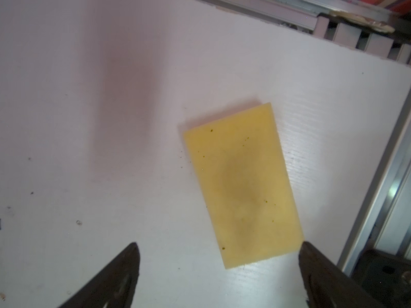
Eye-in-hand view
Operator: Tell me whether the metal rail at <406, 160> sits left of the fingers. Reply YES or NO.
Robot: NO
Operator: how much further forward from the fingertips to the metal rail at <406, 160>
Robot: 6.5 cm
